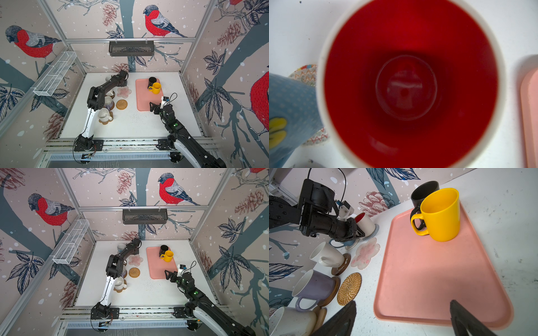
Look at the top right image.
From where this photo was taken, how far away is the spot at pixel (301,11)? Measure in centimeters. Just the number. 14.9
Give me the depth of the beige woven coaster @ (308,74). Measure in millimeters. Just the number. 132
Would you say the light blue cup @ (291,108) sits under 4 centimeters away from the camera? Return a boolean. False
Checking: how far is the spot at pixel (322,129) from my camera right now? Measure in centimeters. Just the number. 12.5
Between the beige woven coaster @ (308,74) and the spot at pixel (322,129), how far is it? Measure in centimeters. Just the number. 7.3
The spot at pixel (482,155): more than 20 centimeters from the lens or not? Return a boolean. False
